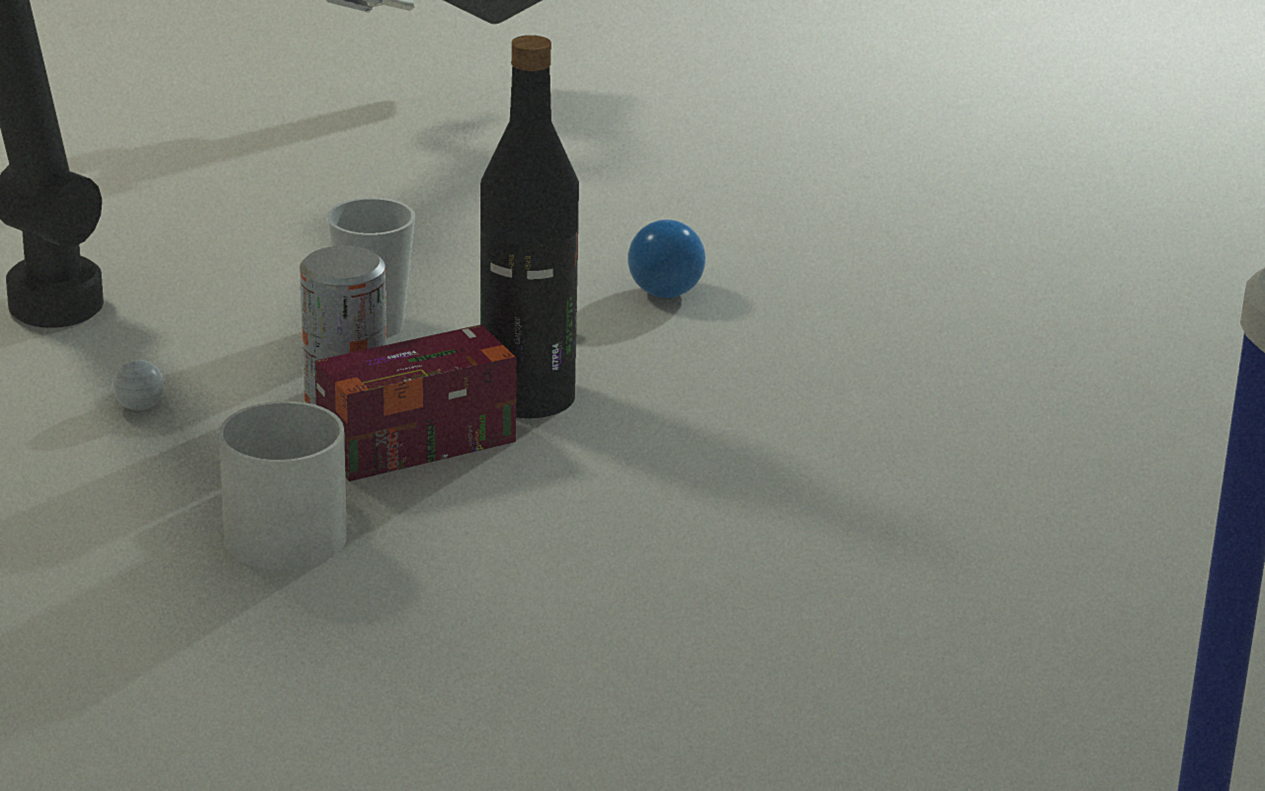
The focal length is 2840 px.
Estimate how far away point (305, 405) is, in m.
2.06
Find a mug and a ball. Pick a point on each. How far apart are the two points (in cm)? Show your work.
Mug: at (283, 484), depth: about 200.0 cm
Ball: at (138, 385), depth: about 220.9 cm
Difference in the image plane: about 15.5 cm
Depth difference = 220.9 - 200.0 = 20.9 cm
Total distance = sqrt(difference in the image plane^2 + depth difference^2) = sqrt(15.5^2 + 20.9^2) = 26.0 cm
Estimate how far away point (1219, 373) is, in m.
2.34
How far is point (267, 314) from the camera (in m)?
2.38
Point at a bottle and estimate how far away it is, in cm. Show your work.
Position in the image: (532, 240)
Opposite edges: (529, 35), (529, 417)
Size in pixels = 417 - 35 = 382 px
Actual size: about 30.7 cm
Distance from the camera = focal length * actual size / size in pixels = 2840 * 30.7 / 382 = 228.2 cm
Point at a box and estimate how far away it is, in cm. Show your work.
Position in the image: (420, 399)
Opposite edges: (407, 340), (433, 461)
Size in pixels = sqrt((433 - 407)^2 + (461 - 340)^2) = 124 px
Actual size: about 9.5 cm
Distance from the camera = focal length * actual size / size in pixels = 2840 * 9.5 / 124 = 217.6 cm
